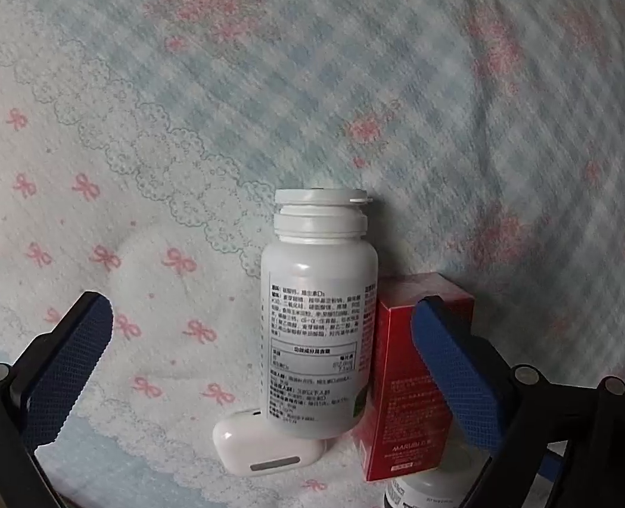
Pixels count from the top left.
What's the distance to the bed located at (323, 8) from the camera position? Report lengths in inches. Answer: That's 6.4 in.
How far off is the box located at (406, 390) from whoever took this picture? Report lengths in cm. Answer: Estimated at 15.7 cm.
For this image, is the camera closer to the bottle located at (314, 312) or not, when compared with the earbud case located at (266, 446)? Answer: Yes
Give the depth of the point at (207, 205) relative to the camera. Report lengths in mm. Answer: Depth: 174 mm.
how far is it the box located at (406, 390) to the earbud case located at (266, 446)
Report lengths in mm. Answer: About 84 mm.
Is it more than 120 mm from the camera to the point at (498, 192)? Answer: Yes
